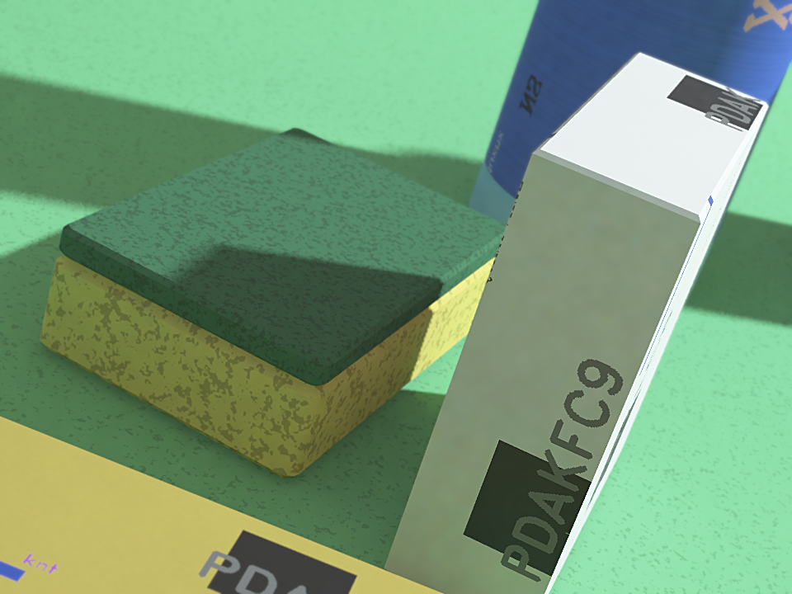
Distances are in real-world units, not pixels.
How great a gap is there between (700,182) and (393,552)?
3.26 inches

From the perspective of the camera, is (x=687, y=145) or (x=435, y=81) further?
(x=435, y=81)

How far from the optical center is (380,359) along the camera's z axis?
29.6cm

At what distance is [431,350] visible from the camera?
12.88 inches

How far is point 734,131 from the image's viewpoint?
0.875 ft

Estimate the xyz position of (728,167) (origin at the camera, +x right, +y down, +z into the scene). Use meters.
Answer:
(0.054, -0.021, 0.249)

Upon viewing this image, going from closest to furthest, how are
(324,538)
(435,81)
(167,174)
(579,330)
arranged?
(579,330) < (324,538) < (167,174) < (435,81)

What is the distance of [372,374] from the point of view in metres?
0.296

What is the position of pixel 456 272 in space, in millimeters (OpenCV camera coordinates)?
(13, -5, 318)

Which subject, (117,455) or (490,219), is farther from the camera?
(490,219)

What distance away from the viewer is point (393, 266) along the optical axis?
0.310m

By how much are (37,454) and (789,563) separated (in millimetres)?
167

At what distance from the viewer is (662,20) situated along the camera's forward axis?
0.361m

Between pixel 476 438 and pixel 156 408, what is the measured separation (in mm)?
71

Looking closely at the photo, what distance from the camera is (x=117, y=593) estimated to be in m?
0.184

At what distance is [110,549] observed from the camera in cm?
19.1

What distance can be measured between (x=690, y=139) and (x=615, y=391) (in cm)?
4.7
